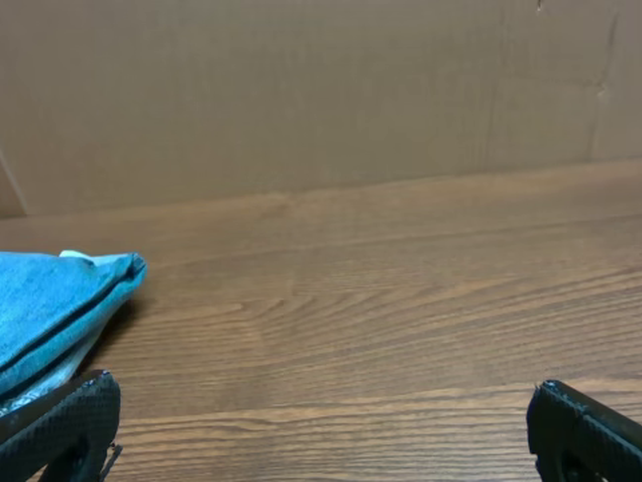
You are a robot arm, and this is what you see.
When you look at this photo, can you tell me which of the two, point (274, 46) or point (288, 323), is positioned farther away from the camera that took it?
point (274, 46)
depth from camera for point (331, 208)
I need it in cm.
56.0
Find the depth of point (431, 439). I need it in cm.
26.6
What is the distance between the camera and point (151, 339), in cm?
37.5
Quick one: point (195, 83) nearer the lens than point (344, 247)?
No
